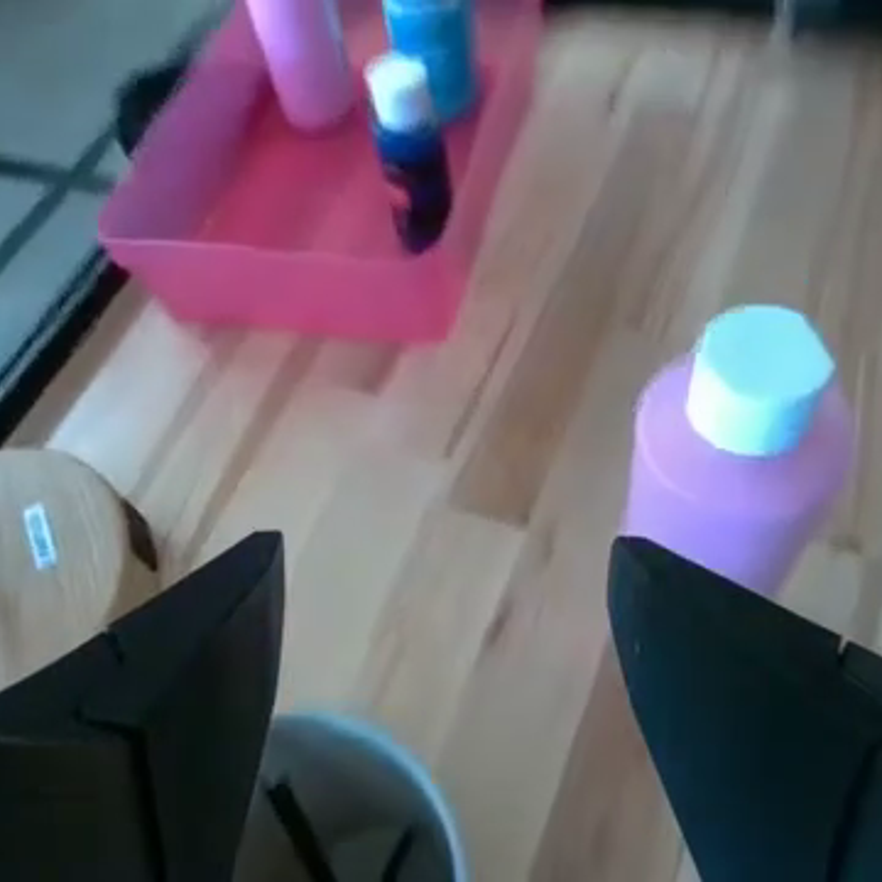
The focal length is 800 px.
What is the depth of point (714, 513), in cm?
18.1
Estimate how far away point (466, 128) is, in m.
0.474
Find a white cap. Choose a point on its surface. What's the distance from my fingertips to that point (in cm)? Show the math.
Where the fingertips would meet: pixel (450, 586), depth ~ 11.0 cm
White cap: pixel (755, 380), depth ~ 16.3 cm
Forward = object depth - fingertip depth = 16.3 - 11.0 = 5.3 cm
Right of the fingertips ~ 6.8 cm
Down from the fingertips ~ -3.3 cm
Straight-line distance = sqrt(forward**2 + right**2 + down**2) = sqrt(5.3**2 + 6.8**2 + (-3.3)**2) = 9.2 cm
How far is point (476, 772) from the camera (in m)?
0.287
